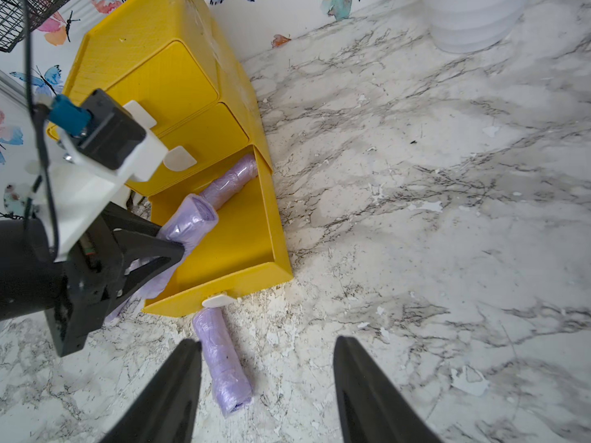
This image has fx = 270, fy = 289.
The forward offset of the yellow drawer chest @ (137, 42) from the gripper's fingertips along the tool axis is 11.1 inches.
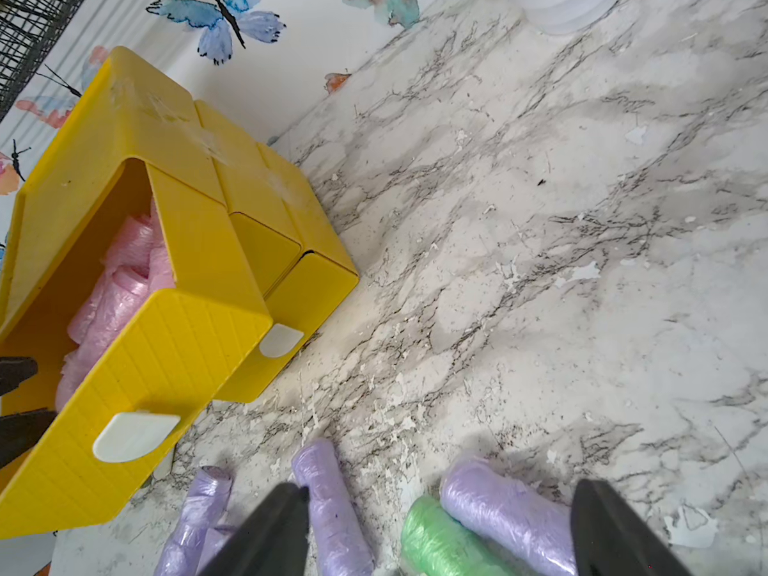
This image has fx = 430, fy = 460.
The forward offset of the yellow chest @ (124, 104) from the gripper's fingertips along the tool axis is 10.4 inches.
